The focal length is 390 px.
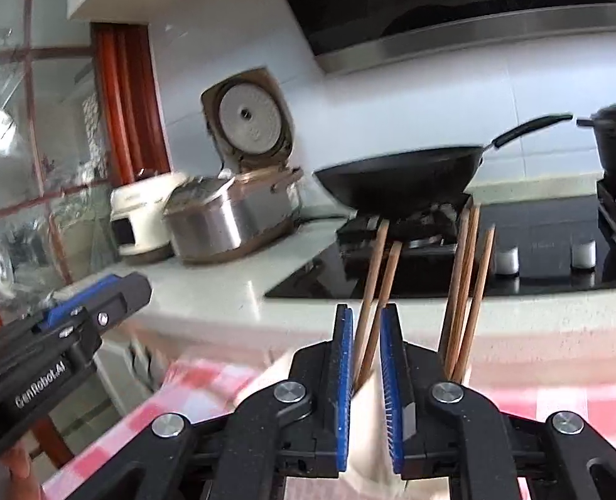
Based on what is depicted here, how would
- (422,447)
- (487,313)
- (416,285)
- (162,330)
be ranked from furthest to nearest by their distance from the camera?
(162,330) > (416,285) > (487,313) > (422,447)

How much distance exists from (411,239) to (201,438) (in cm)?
56.8

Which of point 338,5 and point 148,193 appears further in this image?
point 148,193

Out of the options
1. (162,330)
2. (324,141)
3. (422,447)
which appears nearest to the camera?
(422,447)

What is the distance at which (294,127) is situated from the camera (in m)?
1.051

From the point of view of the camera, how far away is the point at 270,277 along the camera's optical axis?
68.0 centimetres

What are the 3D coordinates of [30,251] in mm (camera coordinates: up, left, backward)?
(-25, 924, -1043)

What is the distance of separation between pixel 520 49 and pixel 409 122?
0.329 meters

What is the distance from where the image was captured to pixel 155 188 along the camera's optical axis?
0.978 m

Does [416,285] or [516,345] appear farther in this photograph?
[416,285]

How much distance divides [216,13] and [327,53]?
20.09 inches

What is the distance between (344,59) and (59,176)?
1006mm

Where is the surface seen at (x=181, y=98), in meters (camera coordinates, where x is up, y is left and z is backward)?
(0.518, 0.456, -1.238)

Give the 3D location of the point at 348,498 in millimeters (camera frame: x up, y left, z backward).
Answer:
(-166, -21, -220)

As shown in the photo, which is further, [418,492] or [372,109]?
[372,109]

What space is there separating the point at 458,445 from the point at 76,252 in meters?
1.445

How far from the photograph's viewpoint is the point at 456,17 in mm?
641

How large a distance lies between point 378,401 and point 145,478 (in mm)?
234

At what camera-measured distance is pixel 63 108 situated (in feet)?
3.655

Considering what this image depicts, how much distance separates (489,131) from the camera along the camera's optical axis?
79.6 cm

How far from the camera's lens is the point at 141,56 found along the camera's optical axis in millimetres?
1223

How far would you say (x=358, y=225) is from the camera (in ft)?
2.144

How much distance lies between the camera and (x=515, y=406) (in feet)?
1.142
